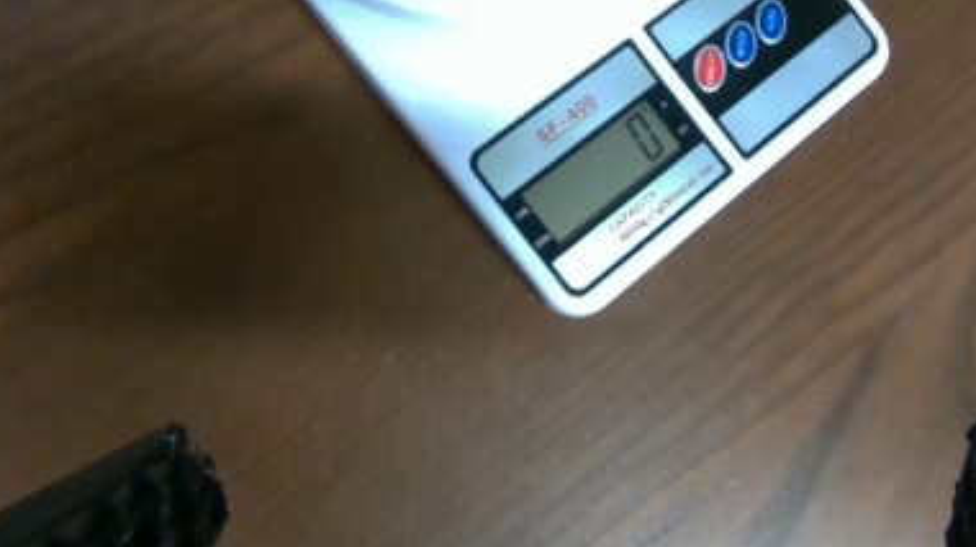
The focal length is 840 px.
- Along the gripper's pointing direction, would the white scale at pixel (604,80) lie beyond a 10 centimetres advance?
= Yes
